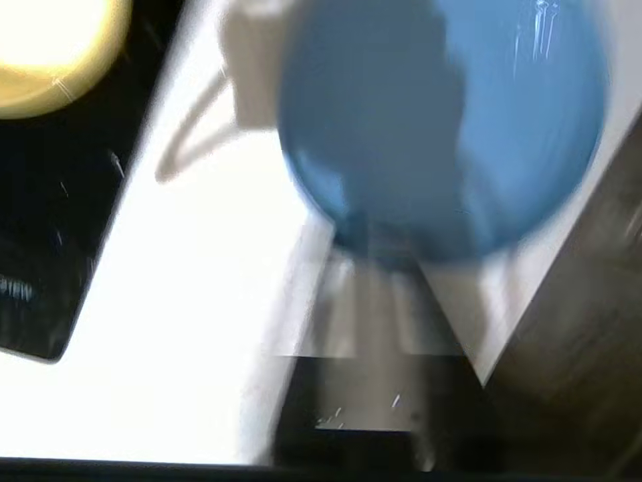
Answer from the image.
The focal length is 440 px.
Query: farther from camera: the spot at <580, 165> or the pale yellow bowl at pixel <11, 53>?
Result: The spot at <580, 165>.
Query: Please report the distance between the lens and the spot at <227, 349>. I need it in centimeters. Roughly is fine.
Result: 28 cm.
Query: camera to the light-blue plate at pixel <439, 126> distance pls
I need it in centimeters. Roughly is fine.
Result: 27 cm.
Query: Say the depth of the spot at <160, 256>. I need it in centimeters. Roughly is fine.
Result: 26 cm.
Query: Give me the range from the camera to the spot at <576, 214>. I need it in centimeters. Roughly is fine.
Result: 30 cm.
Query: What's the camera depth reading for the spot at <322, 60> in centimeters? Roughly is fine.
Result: 24 cm.
